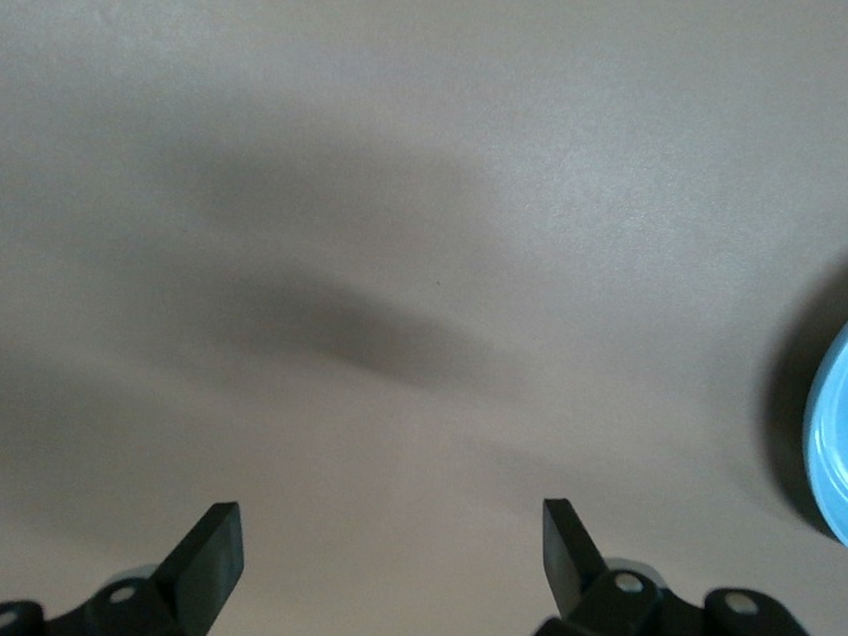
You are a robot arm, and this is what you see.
> What is the Euclidean distance from the gripper fingertips to the blue plate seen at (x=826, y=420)?
23.5cm
